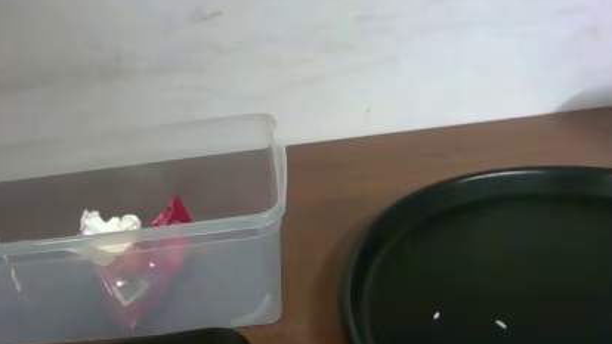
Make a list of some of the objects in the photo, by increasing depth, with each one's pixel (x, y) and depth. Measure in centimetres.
1. red plastic packet: [135, 282]; 31.1 cm
2. crumpled white tissue: [90, 222]; 40.9 cm

